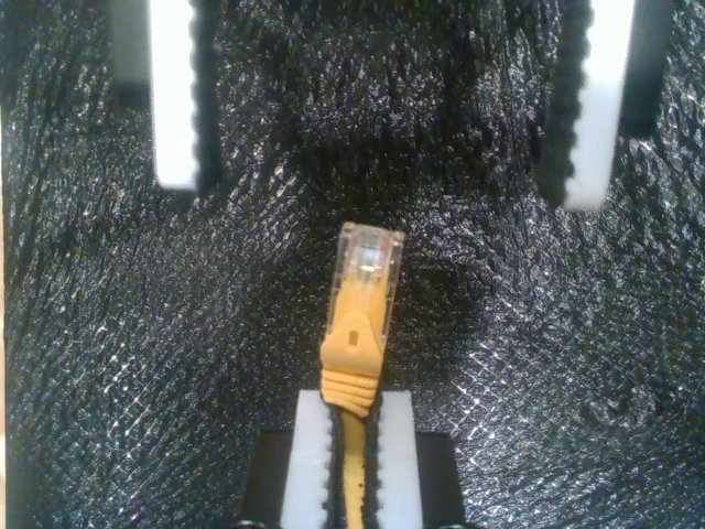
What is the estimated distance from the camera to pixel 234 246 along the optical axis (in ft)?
1.307

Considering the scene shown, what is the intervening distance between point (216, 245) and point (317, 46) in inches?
5.17

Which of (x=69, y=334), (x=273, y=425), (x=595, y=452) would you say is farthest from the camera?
(x=69, y=334)

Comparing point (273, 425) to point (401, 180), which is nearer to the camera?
point (273, 425)

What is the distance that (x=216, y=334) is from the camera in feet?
1.302

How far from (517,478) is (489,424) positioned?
0.033 m

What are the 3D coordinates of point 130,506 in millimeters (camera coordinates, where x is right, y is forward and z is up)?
(-135, 395, -143)

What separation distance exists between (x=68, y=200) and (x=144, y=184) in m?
0.048

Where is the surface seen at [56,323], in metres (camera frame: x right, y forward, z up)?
(-0.183, 0.408, -0.037)

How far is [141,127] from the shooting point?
0.405m

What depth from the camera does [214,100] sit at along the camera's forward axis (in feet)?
1.313

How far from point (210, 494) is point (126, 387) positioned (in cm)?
8.0

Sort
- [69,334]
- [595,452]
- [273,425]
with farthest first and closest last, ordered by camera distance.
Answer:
[69,334], [595,452], [273,425]

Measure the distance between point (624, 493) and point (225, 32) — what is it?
0.348 m

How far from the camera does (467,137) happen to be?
39.0cm

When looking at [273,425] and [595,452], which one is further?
[595,452]

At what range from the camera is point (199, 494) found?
1.287 ft

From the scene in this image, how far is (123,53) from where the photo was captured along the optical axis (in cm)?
40.6

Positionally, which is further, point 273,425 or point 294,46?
point 294,46

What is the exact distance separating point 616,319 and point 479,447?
0.348ft

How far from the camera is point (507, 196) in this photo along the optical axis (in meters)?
0.388

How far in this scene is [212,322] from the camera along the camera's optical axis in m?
0.398

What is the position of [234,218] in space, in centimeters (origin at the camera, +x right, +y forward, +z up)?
(-7.5, 39.9, 2.6)
